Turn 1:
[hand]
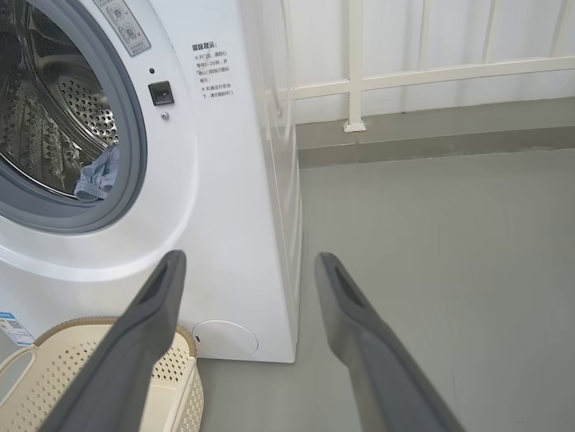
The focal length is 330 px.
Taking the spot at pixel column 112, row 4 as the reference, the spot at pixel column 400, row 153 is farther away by 31.9 inches.
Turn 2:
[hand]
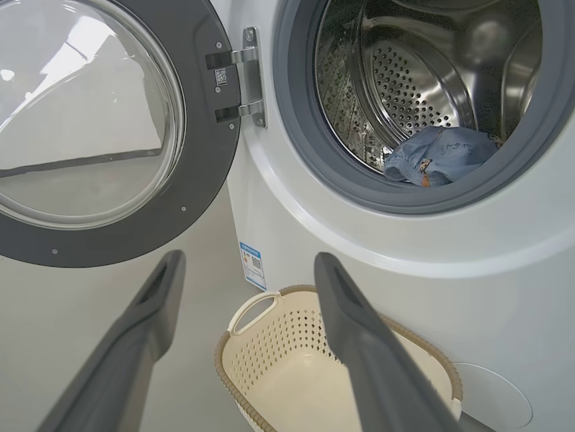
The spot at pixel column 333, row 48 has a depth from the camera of 23.9 inches.
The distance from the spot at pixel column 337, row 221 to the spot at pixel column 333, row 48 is 13.2 inches.
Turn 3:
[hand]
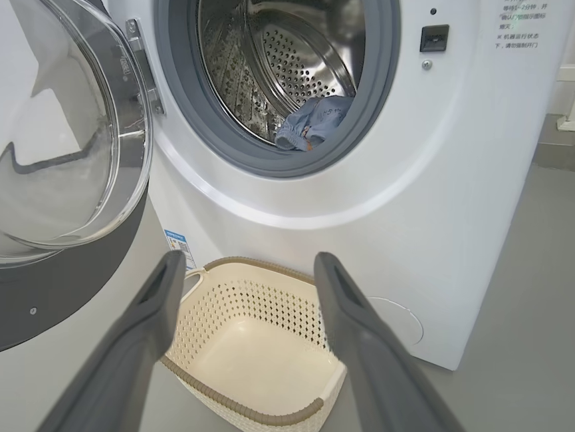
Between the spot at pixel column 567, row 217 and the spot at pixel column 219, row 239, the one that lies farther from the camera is the spot at pixel column 567, row 217.
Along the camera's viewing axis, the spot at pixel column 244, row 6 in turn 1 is 10.1 inches out.
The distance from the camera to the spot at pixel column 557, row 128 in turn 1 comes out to 39.9 inches.
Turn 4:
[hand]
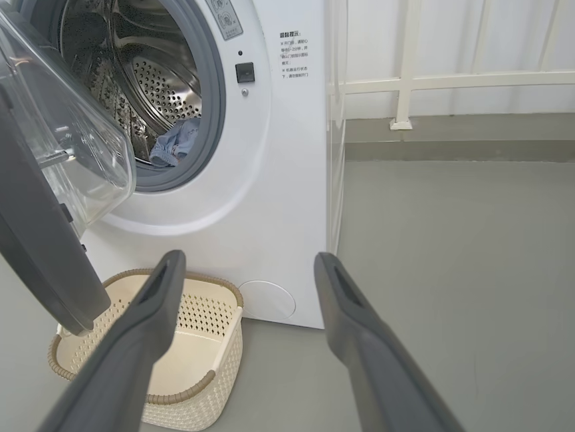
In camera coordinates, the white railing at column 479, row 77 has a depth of 40.7 inches.
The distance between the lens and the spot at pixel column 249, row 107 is 15.5 inches.
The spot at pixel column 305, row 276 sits 20.2 inches from the camera.
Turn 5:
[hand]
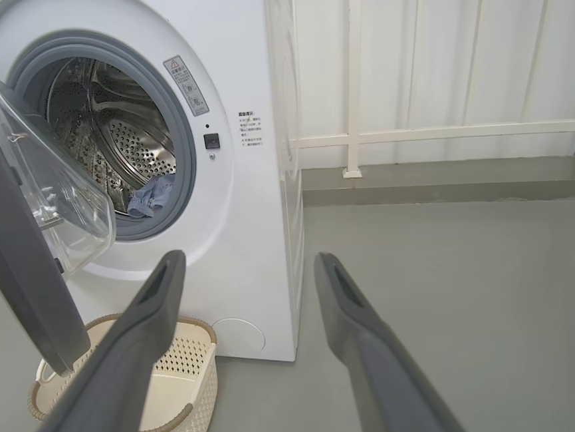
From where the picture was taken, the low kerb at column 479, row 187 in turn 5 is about 46.7 inches away.
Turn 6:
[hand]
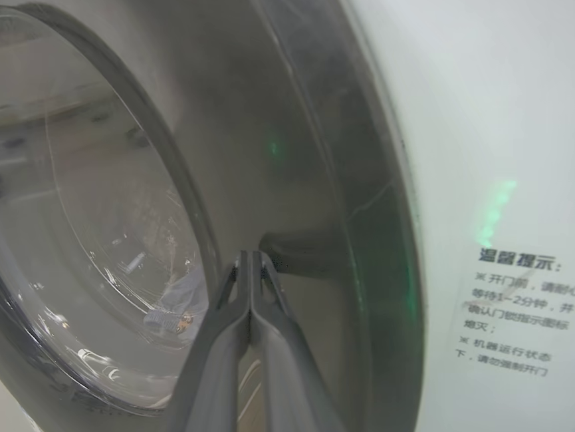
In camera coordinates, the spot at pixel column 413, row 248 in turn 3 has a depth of 16.0 inches.
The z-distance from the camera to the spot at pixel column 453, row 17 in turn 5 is 41.8 inches.
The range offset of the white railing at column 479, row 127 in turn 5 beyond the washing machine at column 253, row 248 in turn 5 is 26.6 inches.
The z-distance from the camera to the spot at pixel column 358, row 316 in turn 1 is 3.1 inches.
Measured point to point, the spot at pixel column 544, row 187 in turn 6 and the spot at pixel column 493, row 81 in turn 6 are 1.1 inches apart.
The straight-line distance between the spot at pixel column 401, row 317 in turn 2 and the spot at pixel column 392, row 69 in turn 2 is 18.0 inches.
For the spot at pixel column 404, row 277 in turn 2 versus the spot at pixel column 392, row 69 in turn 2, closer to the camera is the spot at pixel column 404, row 277 in turn 2.
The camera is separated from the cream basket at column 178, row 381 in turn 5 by 24.0 inches.
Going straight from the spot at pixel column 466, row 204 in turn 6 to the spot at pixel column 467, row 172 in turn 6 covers 0.3 inches.
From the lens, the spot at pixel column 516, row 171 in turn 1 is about 38.0 inches away.
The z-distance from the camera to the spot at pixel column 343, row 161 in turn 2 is 19.2 inches.
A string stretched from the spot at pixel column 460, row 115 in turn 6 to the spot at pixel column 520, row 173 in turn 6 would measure 0.8 inches.
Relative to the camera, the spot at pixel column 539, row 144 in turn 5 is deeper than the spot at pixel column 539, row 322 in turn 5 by 21.4 inches.
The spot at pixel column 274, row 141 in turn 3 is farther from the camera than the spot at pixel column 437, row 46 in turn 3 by 9.0 inches.
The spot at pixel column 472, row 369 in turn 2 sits 16.9 inches from the camera.
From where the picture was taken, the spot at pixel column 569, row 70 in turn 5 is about 44.6 inches away.
